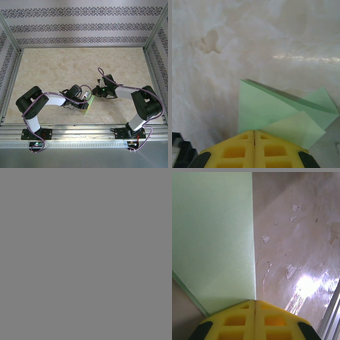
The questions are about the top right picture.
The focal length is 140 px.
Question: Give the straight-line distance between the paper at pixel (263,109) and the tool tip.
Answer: I'd put it at 2.7 cm.

